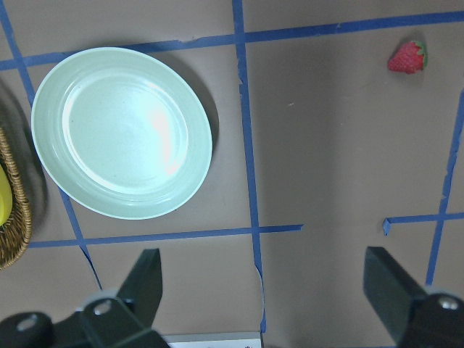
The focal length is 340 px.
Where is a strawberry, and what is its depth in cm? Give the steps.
Position in the image: (409, 58)
Edge pixels: (407, 43), (407, 73)
Span in pixels = 73 − 43 = 30 px
Actual span ≈ 2.9 cm
Depth = focal length × actual span ÷ span in pixels = 340 × 2.9 ÷ 30 = 32.9 cm
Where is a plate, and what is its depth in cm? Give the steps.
Position in the image: (121, 132)
Edge pixels: (55, 67), (187, 199)
Span in pixels = √((187 − 55)² + (199 − 67)²) = 187 px
Actual span ≈ 19.5 cm
Depth = focal length × actual span ÷ span in pixels = 340 × 19.5 ÷ 187 = 35.5 cm
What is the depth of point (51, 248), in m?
0.465
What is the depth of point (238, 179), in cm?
41.3
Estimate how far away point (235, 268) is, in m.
0.471
